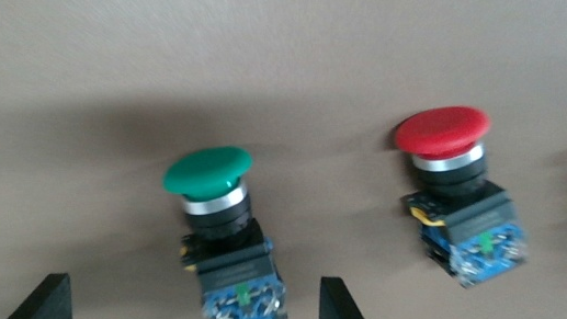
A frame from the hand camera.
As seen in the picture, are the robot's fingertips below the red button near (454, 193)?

yes

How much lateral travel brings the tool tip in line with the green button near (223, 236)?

0.9 centimeters to the right

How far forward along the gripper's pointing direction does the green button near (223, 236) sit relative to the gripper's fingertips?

1.9 centimeters

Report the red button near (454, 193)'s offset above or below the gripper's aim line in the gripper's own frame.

2.9 centimeters up

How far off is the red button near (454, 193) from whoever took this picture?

19.0 centimeters

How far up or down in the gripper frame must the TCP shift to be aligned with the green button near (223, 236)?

1.4 centimeters up

